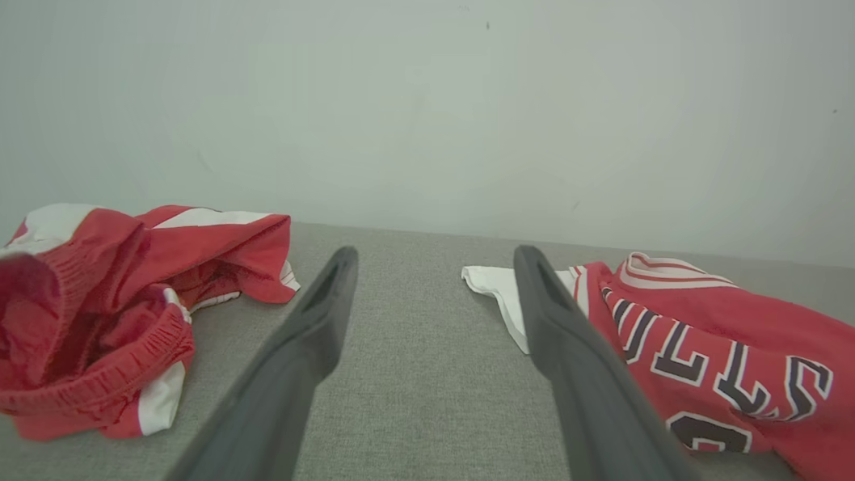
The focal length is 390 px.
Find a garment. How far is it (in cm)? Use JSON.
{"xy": [730, 352], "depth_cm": 21.8}
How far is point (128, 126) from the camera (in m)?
0.552
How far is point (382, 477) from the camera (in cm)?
20.3
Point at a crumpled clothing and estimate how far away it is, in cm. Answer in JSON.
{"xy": [92, 313], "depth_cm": 22.1}
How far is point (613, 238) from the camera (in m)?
0.651
